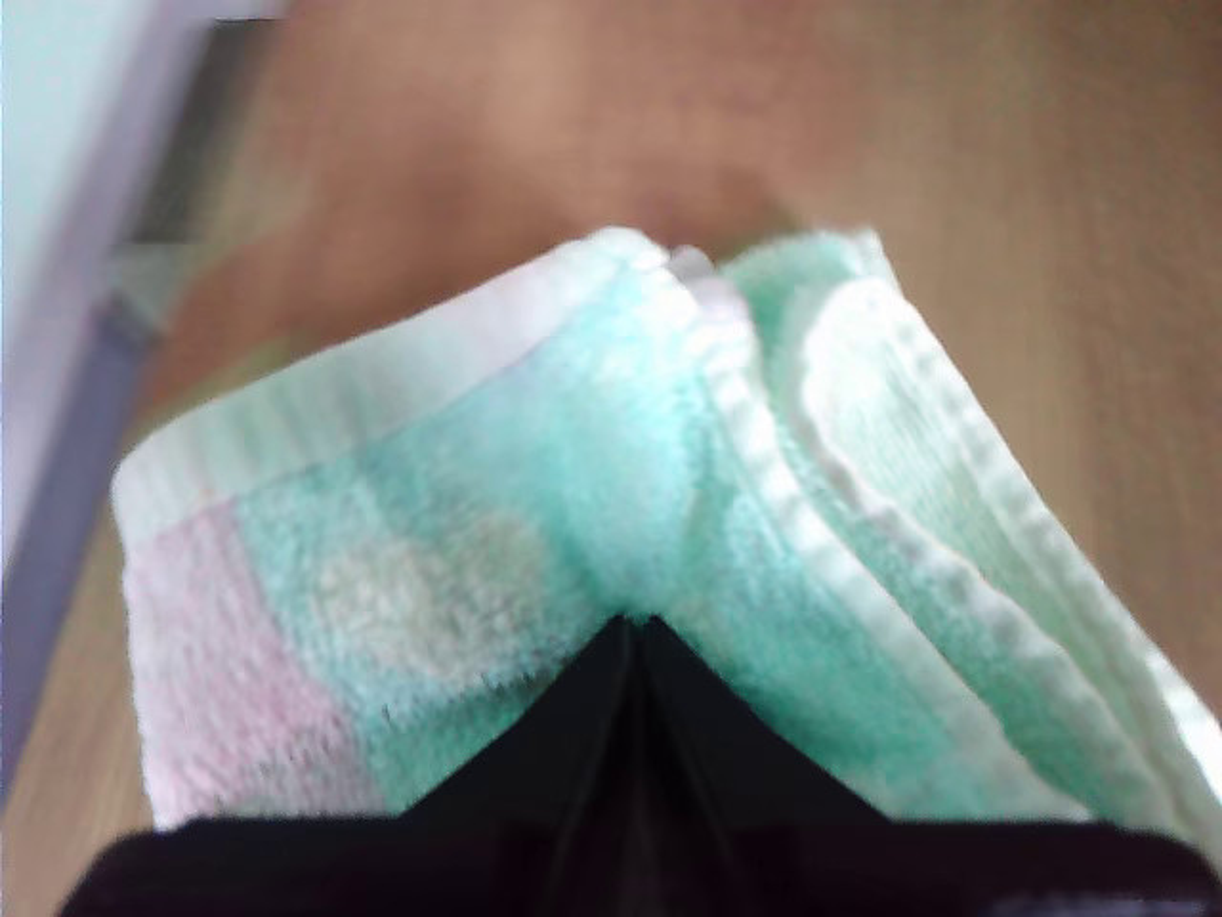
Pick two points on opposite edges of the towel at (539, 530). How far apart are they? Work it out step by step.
Real size ~ 14.2 cm
Edge pixels: (116, 516), (1076, 549)
Size in the image = sqrt((1076 - 116)**2 + (549 - 516)**2) = 961 px
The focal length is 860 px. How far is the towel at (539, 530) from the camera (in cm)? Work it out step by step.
Distance = focal length * real size / size in the image = 860 * 14.2 / 961 = 12.7 cm
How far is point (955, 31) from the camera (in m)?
0.169
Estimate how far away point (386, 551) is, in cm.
12.3
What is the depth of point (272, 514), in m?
0.124
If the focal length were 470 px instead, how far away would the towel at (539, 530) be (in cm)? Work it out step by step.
Distance = focal length * real size / size in the image = 470 * 14.2 / 961 = 6.9 cm
